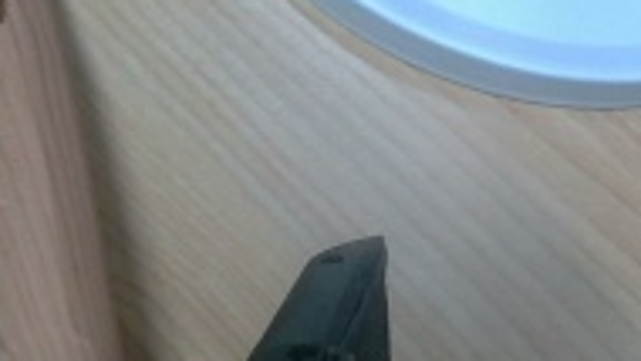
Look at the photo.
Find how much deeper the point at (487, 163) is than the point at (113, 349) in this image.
My estimate is 1.7 in.
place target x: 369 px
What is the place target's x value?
369 px
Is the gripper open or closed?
It looks closed, though it's partly cut off.
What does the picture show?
A blurry close view of a light wood-grain surface with a dark pointed gripper tip at the bottom, part of a round pale blue object with a grey rim at the top right, and a brownish wooden piece along the left.
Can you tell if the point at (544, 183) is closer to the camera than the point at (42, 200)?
No
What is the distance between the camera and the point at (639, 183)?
It's roughly 7.3 in from the lens.
